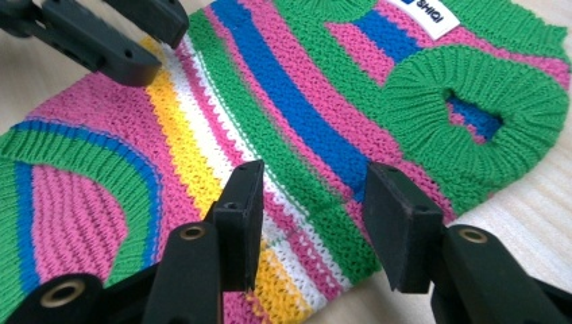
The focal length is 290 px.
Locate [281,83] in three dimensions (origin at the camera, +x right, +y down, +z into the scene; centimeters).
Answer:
(-0.2, -3.7, 14.0)

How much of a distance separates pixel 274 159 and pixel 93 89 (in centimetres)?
11.0

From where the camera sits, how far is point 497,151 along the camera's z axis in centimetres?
11.0

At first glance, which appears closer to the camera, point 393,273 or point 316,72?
point 393,273

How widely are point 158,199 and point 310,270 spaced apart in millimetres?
72

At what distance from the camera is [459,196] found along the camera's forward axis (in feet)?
0.353

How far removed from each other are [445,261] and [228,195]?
0.052 metres

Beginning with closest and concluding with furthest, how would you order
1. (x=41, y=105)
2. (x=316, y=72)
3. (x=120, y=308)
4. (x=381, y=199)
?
1. (x=120, y=308)
2. (x=381, y=199)
3. (x=316, y=72)
4. (x=41, y=105)

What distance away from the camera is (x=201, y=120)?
141 millimetres

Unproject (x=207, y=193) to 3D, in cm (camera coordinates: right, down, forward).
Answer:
(-3.3, 1.4, 12.4)

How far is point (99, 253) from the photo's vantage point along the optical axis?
130 millimetres

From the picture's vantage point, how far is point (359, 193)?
0.115 m

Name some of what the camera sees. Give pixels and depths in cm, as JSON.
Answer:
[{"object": "green ribbed armhole", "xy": [471, 101], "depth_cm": 12.2}, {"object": "sweater", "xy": [115, 105], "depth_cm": 14.9}]

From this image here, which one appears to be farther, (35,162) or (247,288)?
(35,162)

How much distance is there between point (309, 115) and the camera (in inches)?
5.20

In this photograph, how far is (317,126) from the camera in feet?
0.421

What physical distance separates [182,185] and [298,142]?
5.4 cm

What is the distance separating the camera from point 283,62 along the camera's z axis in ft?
0.466
